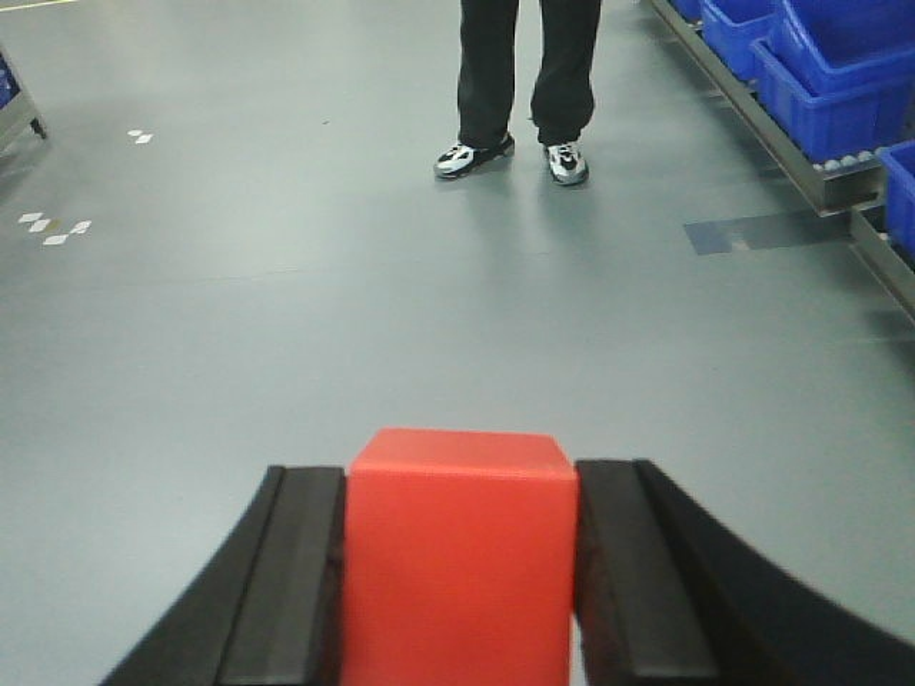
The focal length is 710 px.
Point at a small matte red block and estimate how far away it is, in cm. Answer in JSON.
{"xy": [462, 518], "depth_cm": 10.6}
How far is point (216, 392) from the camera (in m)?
1.551
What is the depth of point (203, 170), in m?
2.345
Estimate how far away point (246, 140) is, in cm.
248.5
